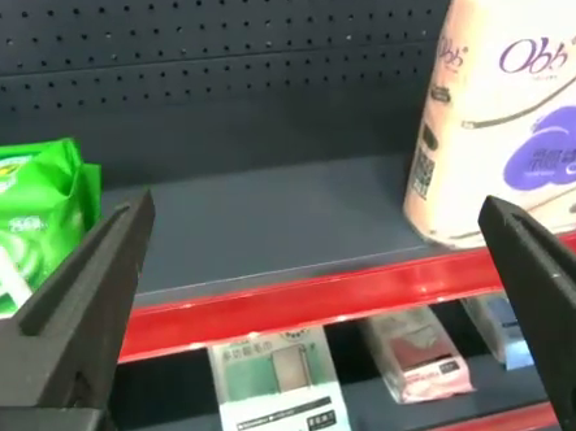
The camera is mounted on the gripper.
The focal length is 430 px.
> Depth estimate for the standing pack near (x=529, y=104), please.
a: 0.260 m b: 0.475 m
a: 0.260 m
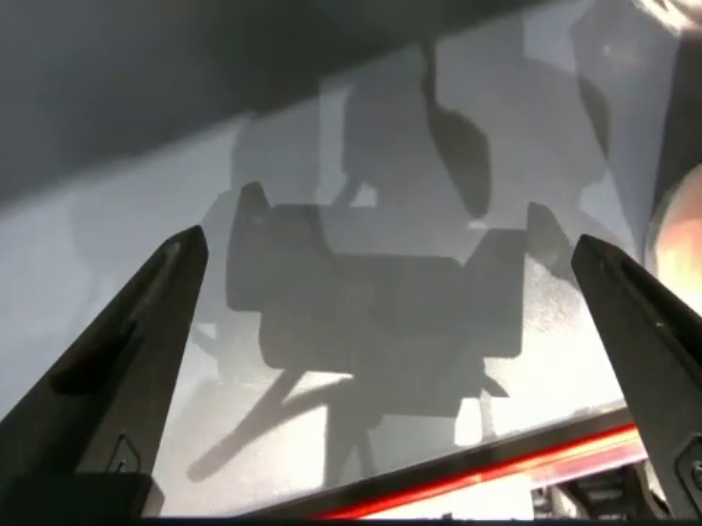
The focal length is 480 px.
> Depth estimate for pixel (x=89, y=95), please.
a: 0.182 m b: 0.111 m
a: 0.182 m
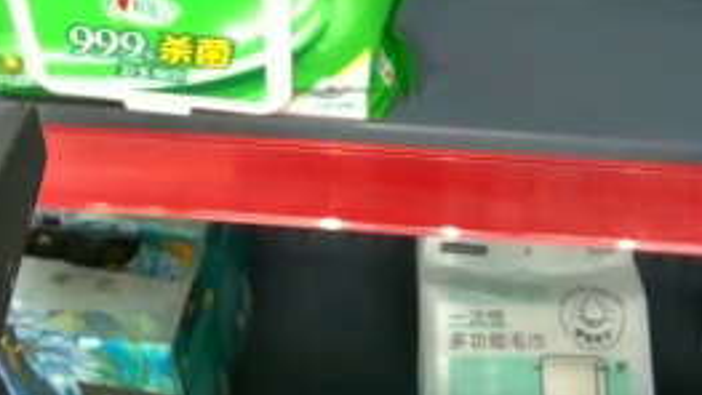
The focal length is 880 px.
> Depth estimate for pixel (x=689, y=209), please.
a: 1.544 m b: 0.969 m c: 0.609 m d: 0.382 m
d: 0.382 m
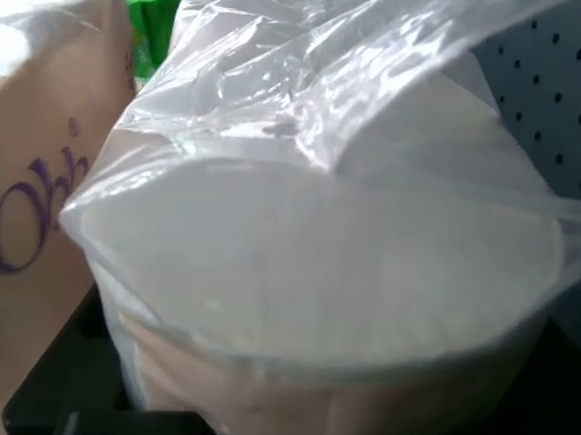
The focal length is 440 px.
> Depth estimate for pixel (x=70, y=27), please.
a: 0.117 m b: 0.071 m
a: 0.117 m
